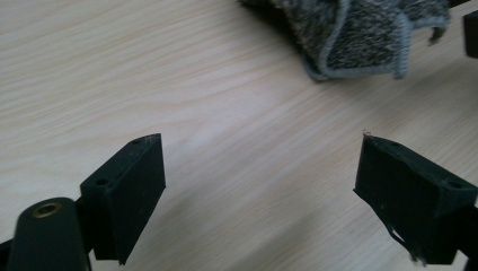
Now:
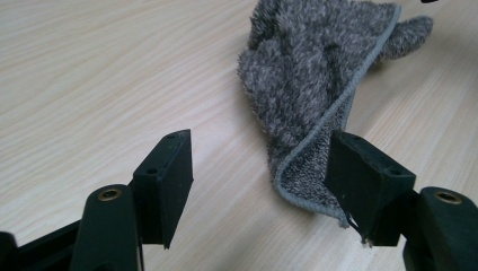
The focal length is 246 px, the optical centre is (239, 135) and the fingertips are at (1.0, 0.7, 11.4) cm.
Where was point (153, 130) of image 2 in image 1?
[156, 89]
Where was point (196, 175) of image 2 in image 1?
[197, 161]
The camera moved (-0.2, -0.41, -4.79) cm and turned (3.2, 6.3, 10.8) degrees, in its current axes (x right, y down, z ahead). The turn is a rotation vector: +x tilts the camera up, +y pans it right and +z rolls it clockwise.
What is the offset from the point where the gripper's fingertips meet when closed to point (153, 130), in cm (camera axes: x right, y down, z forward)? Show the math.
In image 1: (156, 89)
Lens distortion: small
With the camera's turn undone = (156, 89) rotated by (-3.2, -6.3, -10.8) degrees = (119, 121)
Parallax in x = 119 - 153 = -34 px
Pixels from centre = 119 - 239 = -120 px
Depth = (focal length × move right - pixels from centre × move ahead) / parallax = (246 × (-0.2) - (-120) × (-4.79)) / (-34) = (-49.2 - 574.8) / (-34) = -624 / (-34) = 18.4 cm
Right of the camera = (x - centre x) × depth / focal length = (153 - 239) × 18.4 / 246 = -6.4 cm
Down from the camera = (y - centre y) × depth / focal length = (130 - 135) × 18.4 / 246 = -0.4 cm
From the fingertips = (right, down, depth) - fingertips = (-6.4, -0.4, 18.4) - (1.0, 0.7, 11.4) = (-7.4, -1.1, 7.0) cm
Between the fingers? no
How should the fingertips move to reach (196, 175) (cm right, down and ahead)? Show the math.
In image 1: (197, 161)
Lens distortion: small
With the camera's turn undone = (197, 161) rotated by (-3.2, -6.3, -10.8) degrees = (175, 186)
Parallax in x = 175 - 196 = -21 px
Pixels from centre = 175 - 239 = -64 px
Depth = (focal length × move right - pixels from centre × move ahead) / parallax = (246 × (-0.2) - (-64) × (-4.79)) / (-21) = (-49.2 - 306.56) / (-21) = -355.76 / (-21) = 16.9 cm
Right of the camera = (x - centre x) × depth / focal length = (196 - 239) × 16.9 / 246 = -3.0 cm
Down from the camera = (y - centre y) × depth / focal length = (175 - 135) × 16.9 / 246 = 2.7 cm
From the fingertips = (right, down, depth) - fingertips = (-3.0, 2.7, 16.9) - (1.0, 0.7, 11.4) = (-4.0, 2.0, 5.5) cm
Between the fingers? no
